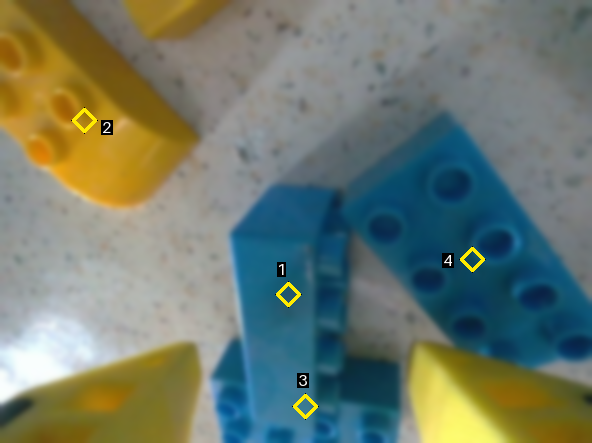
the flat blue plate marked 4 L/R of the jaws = right
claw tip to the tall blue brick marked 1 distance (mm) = 22
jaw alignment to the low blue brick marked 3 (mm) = right 1 / down 16
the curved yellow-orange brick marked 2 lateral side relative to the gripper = left
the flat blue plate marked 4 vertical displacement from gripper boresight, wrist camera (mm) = up 30
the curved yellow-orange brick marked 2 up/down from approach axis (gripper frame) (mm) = up 57
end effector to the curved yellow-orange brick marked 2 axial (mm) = 20
